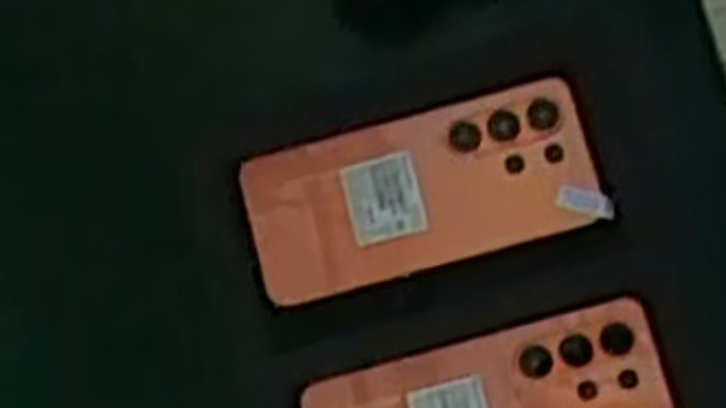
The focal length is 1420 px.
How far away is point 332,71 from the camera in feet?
2.44

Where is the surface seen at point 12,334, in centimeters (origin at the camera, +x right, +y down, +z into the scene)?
(-16.2, 6.0, 66.7)

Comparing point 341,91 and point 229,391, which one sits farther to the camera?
point 341,91

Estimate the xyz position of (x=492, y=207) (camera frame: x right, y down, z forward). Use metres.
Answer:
(0.062, 0.002, 0.683)

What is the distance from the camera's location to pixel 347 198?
0.69 metres

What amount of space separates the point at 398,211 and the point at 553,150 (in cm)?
8.1

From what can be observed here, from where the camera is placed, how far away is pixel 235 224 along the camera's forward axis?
706 millimetres

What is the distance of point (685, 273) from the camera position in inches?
26.46

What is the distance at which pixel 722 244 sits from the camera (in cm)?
67.4

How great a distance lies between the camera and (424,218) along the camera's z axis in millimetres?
687

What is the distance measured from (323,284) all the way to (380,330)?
0.116 ft

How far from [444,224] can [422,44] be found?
0.10 metres

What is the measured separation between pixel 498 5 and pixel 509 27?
0.01m

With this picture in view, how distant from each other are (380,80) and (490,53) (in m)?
0.06

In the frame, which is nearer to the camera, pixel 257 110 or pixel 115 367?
pixel 115 367

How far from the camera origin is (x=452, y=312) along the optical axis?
67.7 centimetres

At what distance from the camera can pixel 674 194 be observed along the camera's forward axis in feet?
2.23

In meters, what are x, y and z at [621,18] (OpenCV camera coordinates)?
(0.130, -0.093, 0.708)

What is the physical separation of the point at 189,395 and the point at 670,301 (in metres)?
0.23

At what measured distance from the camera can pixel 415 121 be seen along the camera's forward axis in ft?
2.28
